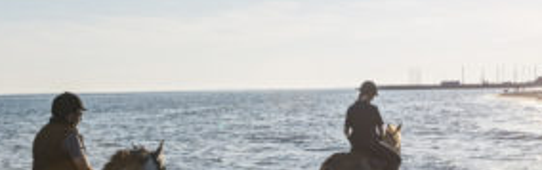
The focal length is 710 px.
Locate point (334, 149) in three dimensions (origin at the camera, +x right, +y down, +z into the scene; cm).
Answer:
(302, 305, 3332)

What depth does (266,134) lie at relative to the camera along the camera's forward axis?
4649 centimetres

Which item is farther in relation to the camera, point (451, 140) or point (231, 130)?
point (231, 130)

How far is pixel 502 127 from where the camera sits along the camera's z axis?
44931 millimetres

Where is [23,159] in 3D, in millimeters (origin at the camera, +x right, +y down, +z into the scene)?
(-10803, 3276, 31861)

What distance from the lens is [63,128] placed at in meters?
7.02

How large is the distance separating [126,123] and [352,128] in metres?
64.6

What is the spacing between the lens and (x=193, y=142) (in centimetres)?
4164

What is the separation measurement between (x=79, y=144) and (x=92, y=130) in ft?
181

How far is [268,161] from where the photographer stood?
90.8ft

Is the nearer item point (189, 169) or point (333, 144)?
point (189, 169)

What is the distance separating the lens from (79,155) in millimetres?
6931

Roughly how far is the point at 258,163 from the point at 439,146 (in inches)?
391

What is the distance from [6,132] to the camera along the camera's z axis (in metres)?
58.3

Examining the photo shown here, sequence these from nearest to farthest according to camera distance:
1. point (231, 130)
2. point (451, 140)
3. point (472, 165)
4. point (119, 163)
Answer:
point (119, 163), point (472, 165), point (451, 140), point (231, 130)

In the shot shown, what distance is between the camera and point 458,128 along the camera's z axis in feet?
149

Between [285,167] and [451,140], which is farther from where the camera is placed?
[451,140]

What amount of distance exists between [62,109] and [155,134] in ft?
156

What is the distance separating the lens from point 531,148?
29199 millimetres

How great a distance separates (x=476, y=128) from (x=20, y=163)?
1074 inches

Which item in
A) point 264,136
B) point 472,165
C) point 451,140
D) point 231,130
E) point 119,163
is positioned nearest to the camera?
point 119,163

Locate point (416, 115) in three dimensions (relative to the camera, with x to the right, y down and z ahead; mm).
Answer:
(15151, 3168, 73172)

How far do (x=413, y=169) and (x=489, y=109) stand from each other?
55.5 metres
